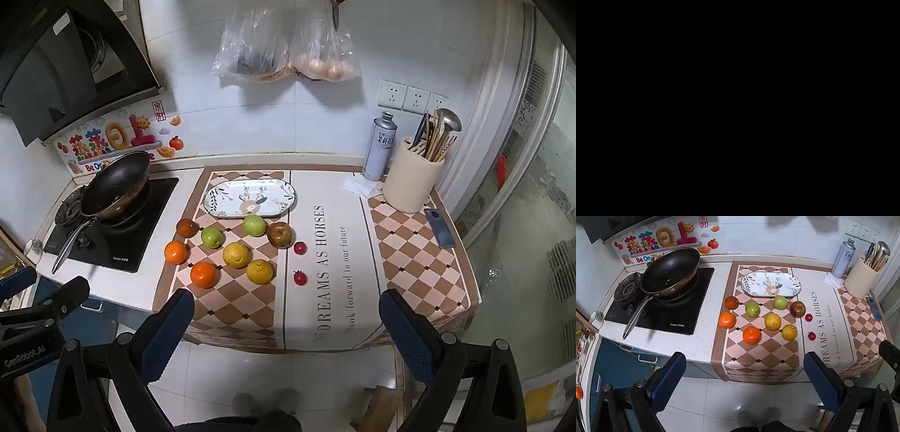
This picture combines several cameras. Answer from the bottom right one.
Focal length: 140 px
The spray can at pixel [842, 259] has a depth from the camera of 58.9 centimetres.
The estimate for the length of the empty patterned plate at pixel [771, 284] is 28.0 centimetres.
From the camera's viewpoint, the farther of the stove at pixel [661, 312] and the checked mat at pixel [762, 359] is the stove.
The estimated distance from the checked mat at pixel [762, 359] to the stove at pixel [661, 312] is 47.0 centimetres.
